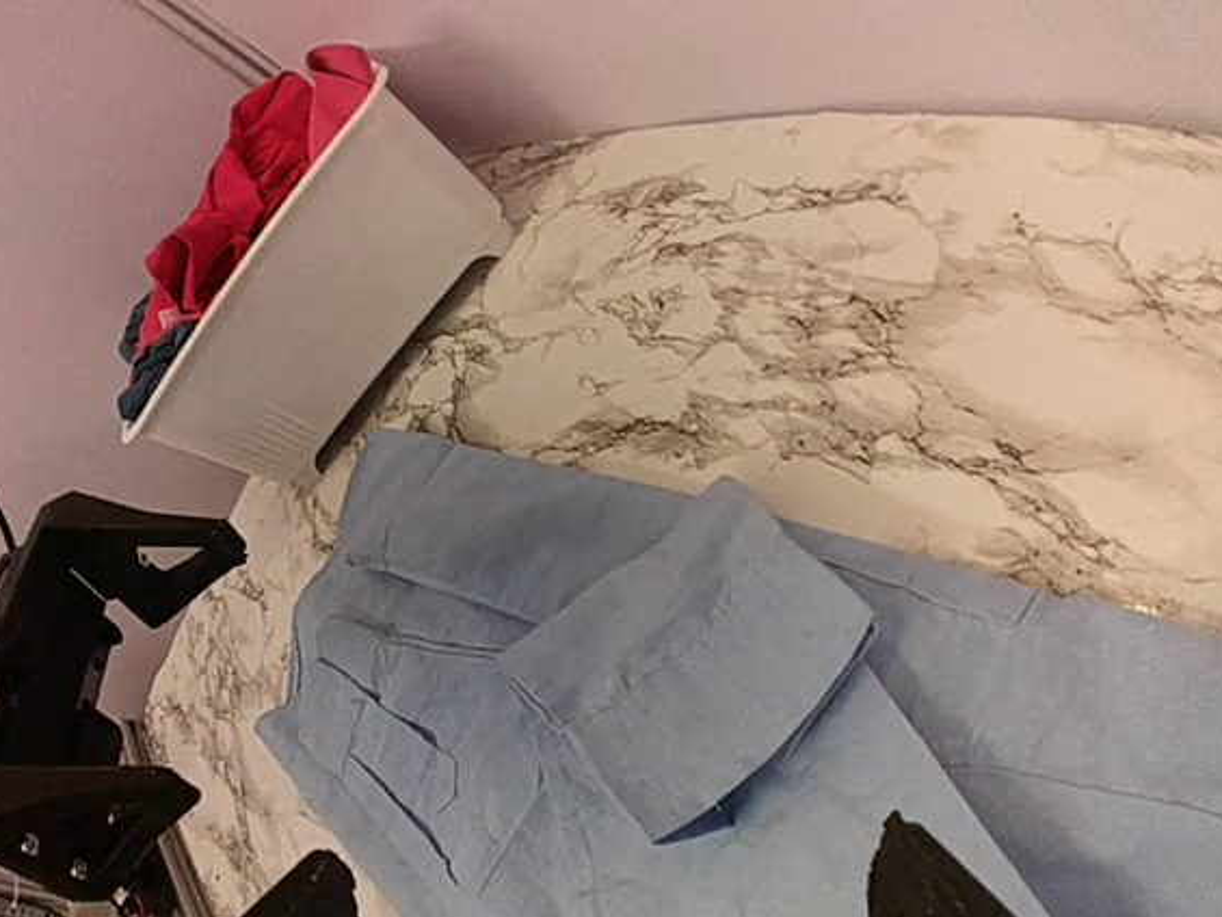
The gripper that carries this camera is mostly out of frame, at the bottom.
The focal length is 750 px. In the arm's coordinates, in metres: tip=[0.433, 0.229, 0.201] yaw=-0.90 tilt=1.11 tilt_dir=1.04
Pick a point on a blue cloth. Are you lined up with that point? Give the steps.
Blue cloth: pixel (1121, 745)
Spot straight below the gripper: (917, 878)
Offset right in the picture ≈ 0.080 m
Offset up in the picture ≈ 0.028 m
Picture right, in the arm's axes = (cos(yaw), sin(yaw)) = (cos(-0.90), sin(-0.90)) = (0.622, -0.783)
Picture up, in the arm's axes = (-sin(yaw), cos(yaw)) = (0.783, 0.622)
Move = offset right × picture right + offset up × picture up = 0.080 × (0.622, -0.783) + 0.028 × (0.783, 0.622) = (0.072, -0.045) m
Goal = tip + move = (0.433, 0.229) + (0.072, -0.045) = (0.505, 0.184) m
Distance to move = √(0.072² + (-0.045)²) = 0.085 m
Lined up (within 0.02 m)? 0.085 ≥ 0.02, so no
